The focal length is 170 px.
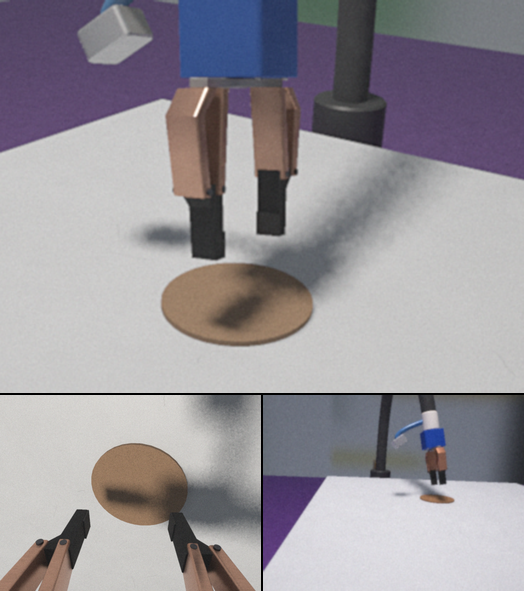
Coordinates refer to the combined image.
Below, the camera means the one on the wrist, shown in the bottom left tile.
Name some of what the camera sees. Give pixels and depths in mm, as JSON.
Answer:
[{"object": "coaster", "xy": [139, 484], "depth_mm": 178}]

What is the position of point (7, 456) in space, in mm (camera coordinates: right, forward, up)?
(-142, 200, 42)

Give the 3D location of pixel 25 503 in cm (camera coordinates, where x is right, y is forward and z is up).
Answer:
(-14.7, 24.4, -1.5)

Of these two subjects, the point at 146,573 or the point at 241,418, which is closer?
the point at 241,418

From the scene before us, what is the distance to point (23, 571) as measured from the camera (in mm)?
93

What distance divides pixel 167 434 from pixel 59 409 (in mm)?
97

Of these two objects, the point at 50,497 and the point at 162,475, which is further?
the point at 50,497

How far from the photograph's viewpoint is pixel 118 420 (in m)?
0.15

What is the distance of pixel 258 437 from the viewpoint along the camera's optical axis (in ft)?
0.44

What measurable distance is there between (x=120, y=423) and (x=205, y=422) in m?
0.07

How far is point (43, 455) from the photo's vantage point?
0.617 feet

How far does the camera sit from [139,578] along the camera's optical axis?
298 mm

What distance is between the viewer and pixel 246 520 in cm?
18.0

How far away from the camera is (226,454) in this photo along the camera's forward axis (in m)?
0.14

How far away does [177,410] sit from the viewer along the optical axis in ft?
0.44

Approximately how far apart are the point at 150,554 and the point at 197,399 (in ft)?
0.66

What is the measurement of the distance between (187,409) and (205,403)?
0.01 meters

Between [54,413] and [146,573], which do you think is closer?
[54,413]
